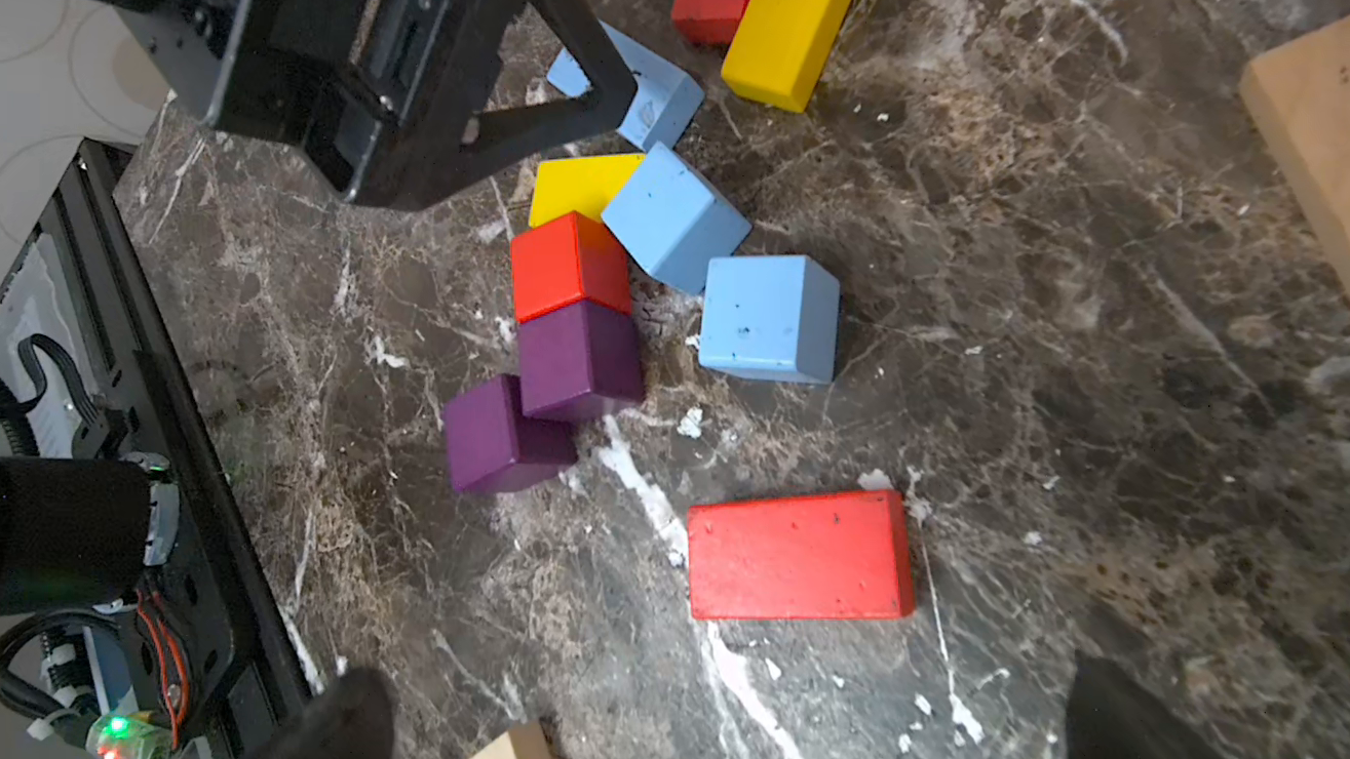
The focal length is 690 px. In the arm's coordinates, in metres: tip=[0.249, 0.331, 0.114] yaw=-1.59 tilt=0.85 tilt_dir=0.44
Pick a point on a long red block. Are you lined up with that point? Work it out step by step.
Long red block: pixel (808, 558)
Where the gripper would land if it went straight down: (891, 622)
Error right in the image ≈ -0.021 m
Error up in the image ≈ 0.013 m
Image right, in the arm's axes = (cos(yaw), sin(yaw)) = (cos(-1.59), sin(-1.59)) = (-0.019, -1.000)
Image up, in the arm's axes = (-sin(yaw), cos(yaw)) = (1.000, -0.019)
Move = error right * image right + error up * image up = -0.021 * (-0.019, -1.000) + 0.013 * (1.000, -0.019) = (0.013, 0.021) m
Goal = tip + move = (0.249, 0.331) + (0.013, 0.021) = (0.262, 0.352) m
Distance to move = sqrt(0.013^2 + 0.021^2) = 0.025 m
Lined up (within 0.02 m)? 0.025 >= 0.02, so no
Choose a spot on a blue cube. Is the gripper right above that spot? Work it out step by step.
Blue cube: pixel (774, 297)
Where the gripper would land if it went straight down: (891, 622)
Error right in the image ≈ -0.023 m
Error up in the image ≈ 0.076 m
Image right, in the arm's axes = (cos(yaw), sin(yaw)) = (cos(-1.59), sin(-1.59)) = (-0.019, -1.000)
Image up, in the arm's axes = (-sin(yaw), cos(yaw)) = (1.000, -0.019)
Move = error right * image right + error up * image up = -0.023 * (-0.019, -1.000) + 0.076 * (1.000, -0.019) = (0.076, 0.022) m
Goal = tip + move = (0.249, 0.331) + (0.076, 0.022) = (0.325, 0.353) m
Distance to move = sqrt(0.076^2 + 0.022^2) = 0.079 m
Lined up (within 0.02 m)? 0.079 >= 0.02, so no
